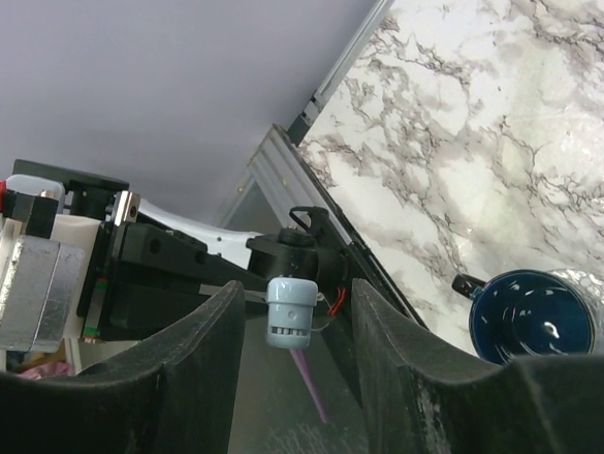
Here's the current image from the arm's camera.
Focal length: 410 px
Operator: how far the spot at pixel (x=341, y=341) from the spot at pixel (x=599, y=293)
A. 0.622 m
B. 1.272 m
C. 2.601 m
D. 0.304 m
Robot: D.
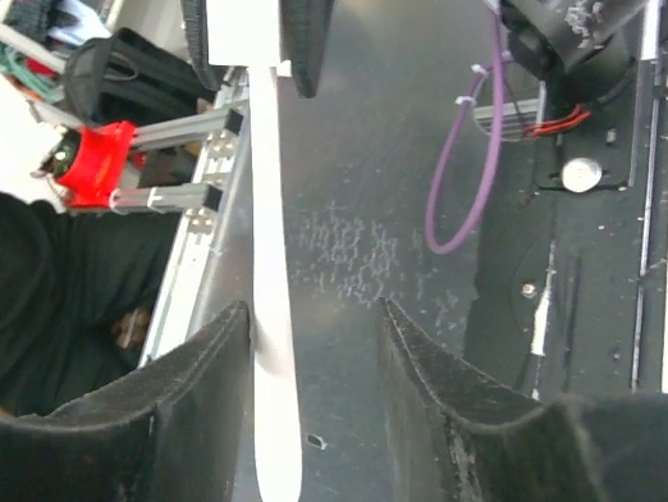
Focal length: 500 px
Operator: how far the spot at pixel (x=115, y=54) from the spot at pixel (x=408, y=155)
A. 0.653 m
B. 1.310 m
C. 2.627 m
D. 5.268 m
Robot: B.
